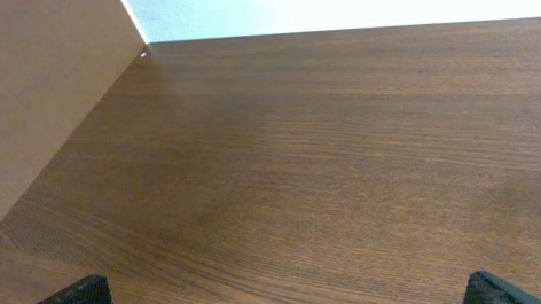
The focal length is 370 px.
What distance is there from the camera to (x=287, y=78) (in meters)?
0.53

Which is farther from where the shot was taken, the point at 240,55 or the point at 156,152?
the point at 240,55

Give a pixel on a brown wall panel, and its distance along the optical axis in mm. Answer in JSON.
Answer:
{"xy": [2, 91], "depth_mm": 507}

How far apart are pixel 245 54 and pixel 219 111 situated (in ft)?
0.44

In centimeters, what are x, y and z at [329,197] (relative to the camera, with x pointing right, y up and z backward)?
(6.0, -4.6, -37.1)

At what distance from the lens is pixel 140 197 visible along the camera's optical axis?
0.45 meters

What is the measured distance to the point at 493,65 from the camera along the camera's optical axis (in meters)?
0.43

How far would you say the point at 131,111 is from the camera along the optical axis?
58.5 cm

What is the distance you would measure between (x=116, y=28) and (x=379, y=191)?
546mm

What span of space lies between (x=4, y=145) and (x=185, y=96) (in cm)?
24.4

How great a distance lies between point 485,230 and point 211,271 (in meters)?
0.25

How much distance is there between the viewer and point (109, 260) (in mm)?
400

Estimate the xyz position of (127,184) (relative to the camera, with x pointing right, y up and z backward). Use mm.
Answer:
(-177, -40, -473)

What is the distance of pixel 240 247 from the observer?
0.36 meters

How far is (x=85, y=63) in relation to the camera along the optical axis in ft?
2.01

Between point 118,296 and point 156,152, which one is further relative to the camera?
point 156,152

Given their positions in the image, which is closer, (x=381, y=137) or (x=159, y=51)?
(x=381, y=137)

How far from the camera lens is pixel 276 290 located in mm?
323
